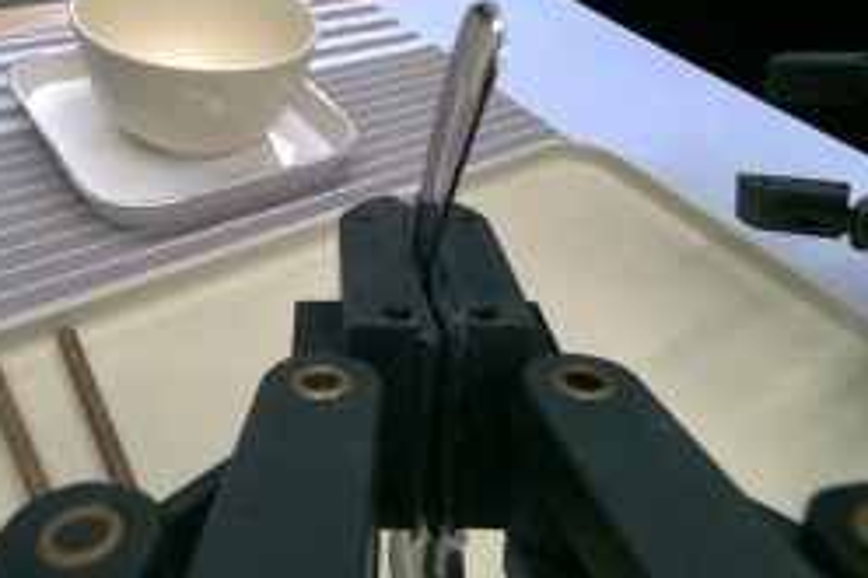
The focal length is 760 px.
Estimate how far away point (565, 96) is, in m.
0.517
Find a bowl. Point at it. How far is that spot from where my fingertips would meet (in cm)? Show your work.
Where the fingertips would meet: pixel (396, 267), depth ≈ 11.4 cm
Bowl: pixel (197, 36), depth ≈ 42.6 cm
Ahead = object depth - fingertip depth = 42.6 - 11.4 = 31.2 cm
Right of the fingertips ≈ -8.5 cm
Down from the fingertips ≈ -10.9 cm
Distance = √(ahead² + right² + down²) = √(31.2² + (-8.5)² + (-10.9)²) = 34.1 cm
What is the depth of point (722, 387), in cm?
31.5
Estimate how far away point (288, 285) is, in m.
0.327
